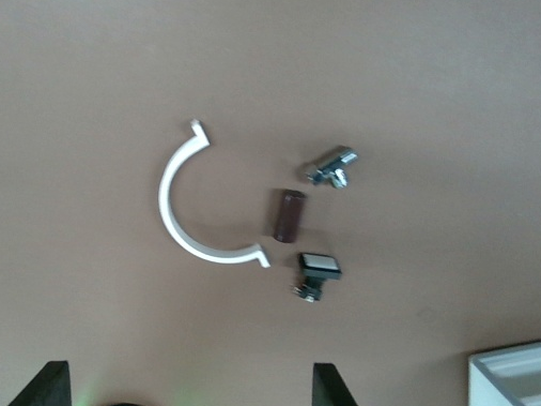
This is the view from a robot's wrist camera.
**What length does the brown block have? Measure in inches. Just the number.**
2.5

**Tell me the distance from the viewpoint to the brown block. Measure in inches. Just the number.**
19.7

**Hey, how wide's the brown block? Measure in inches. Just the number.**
1.2

